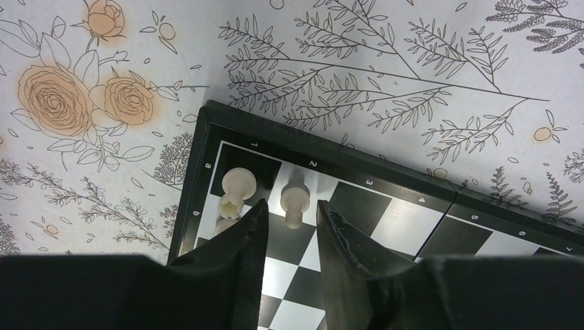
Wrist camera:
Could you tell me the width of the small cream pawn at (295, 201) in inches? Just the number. 0.5
